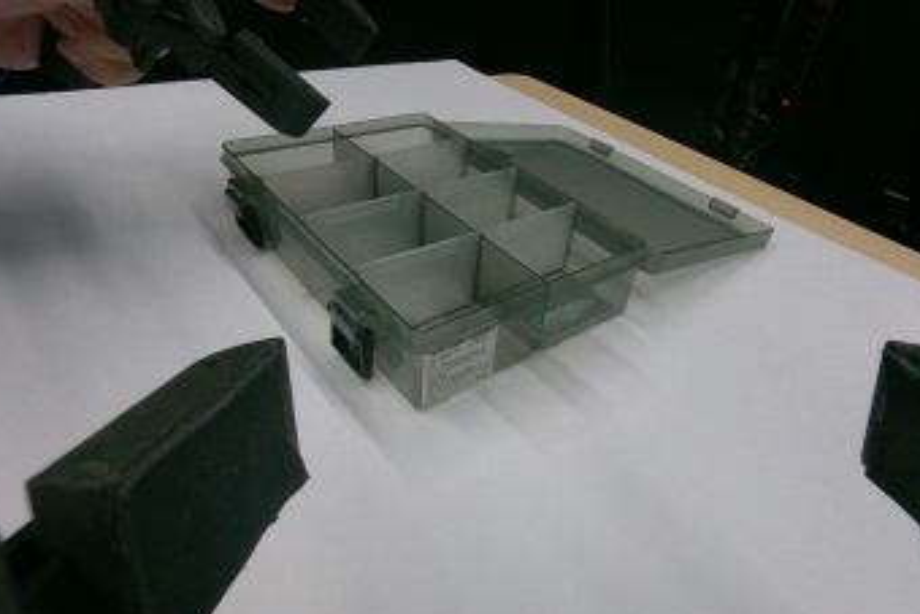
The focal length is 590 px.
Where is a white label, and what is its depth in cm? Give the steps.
Position in the image: (461, 363)
Endpoints: (422, 382), (495, 351)
Size in the image = sqrt((495 - 422)^2 + (382 - 351)^2) = 79 px
Physical size: about 3.3 cm
Depth = focal length * physical size / size in the image = 590 * 3.3 / 79 = 24.6 cm
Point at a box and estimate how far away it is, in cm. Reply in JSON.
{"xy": [469, 236], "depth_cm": 26.6}
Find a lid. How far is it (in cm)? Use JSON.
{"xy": [696, 228], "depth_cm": 38.1}
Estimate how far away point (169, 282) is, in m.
0.280
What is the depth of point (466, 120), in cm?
49.8
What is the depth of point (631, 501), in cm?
21.2
